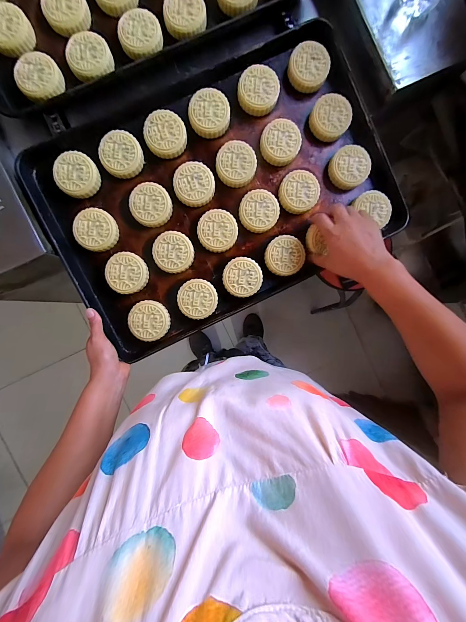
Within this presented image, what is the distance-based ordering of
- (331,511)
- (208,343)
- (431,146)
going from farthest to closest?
(208,343) > (431,146) > (331,511)

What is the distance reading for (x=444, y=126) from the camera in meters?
0.647

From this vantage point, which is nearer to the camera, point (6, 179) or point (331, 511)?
point (331, 511)

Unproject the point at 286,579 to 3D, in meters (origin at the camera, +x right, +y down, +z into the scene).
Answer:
(0.033, 0.164, 0.164)

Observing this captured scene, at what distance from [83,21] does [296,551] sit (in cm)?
77.2

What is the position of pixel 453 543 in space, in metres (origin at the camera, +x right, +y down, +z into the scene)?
(0.133, 0.140, 0.161)

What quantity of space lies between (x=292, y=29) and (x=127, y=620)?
0.756m

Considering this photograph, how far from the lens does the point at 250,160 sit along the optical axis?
474 mm

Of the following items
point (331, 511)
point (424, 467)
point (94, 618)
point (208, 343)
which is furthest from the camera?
point (208, 343)

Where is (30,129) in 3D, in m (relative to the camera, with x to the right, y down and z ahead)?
(-0.388, -0.347, 0.511)

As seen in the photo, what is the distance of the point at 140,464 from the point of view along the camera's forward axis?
8.71 inches

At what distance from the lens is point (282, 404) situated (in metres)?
0.264

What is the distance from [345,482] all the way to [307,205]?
1.417ft

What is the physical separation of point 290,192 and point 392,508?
18.09 inches

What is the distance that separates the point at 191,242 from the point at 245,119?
24.9 cm

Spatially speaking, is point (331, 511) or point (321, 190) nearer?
point (331, 511)

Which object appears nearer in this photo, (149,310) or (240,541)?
(240,541)

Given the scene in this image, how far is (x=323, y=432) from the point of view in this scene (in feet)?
0.754

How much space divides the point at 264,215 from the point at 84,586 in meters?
0.488

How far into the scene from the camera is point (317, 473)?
0.670 feet

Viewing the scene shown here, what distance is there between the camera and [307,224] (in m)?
0.513

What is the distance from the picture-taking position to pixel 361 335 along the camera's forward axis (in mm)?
1439

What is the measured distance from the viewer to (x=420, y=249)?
4.095ft
